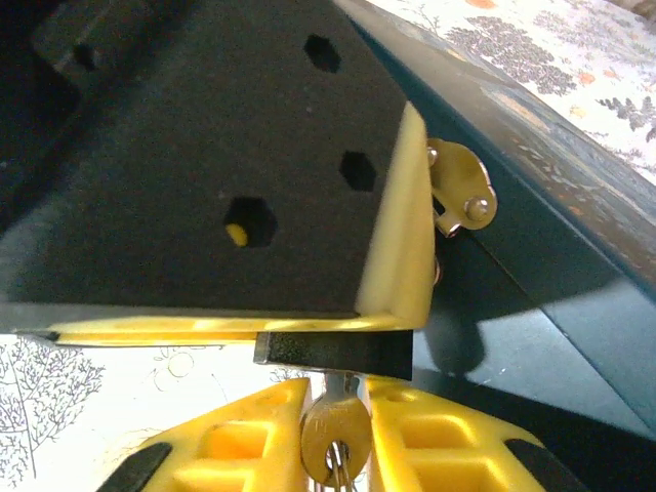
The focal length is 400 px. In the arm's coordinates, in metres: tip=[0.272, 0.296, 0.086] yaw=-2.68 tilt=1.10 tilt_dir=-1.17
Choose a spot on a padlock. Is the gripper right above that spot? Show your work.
Padlock: at (333, 352)
Going straight down, the gripper lands at: (336, 398)
Offset right in the image ~ -0.003 m
Offset up in the image ~ -0.001 m
Image right, in the arm's axes = (cos(yaw), sin(yaw)) = (cos(-2.68), sin(-2.68)) = (-0.895, -0.445)
Image up, in the arm's axes = (-sin(yaw), cos(yaw)) = (0.445, -0.895)
Move = offset right * image right + offset up * image up = -0.003 * (-0.895, -0.445) + (-0.001) * (0.445, -0.895) = (0.002, 0.002) m
New position = tip + move = (0.272, 0.296) + (0.002, 0.002) = (0.274, 0.298) m
Length of the move = sqrt(0.002**2 + 0.002**2) = 0.003 m
Lined up (within 0.02 m)? 0.003 < 0.02, so yes
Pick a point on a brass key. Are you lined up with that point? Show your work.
Brass key: at (335, 436)
Going straight down, the gripper lands at: (336, 398)
Offset right in the image ~ -0.002 m
Offset up in the image ~ -0.013 m
Image right, in the arm's axes = (cos(yaw), sin(yaw)) = (cos(-2.68), sin(-2.68)) = (-0.895, -0.445)
Image up, in the arm's axes = (-sin(yaw), cos(yaw)) = (0.445, -0.895)
Move = offset right * image right + offset up * image up = -0.002 * (-0.895, -0.445) + (-0.013) * (0.445, -0.895) = (-0.004, 0.013) m
New position = tip + move = (0.272, 0.296) + (-0.004, 0.013) = (0.268, 0.309) m
Length of the move = sqrt((-0.004)**2 + 0.013**2) = 0.014 m
Lined up (within 0.02 m)? 0.014 < 0.02, so yes
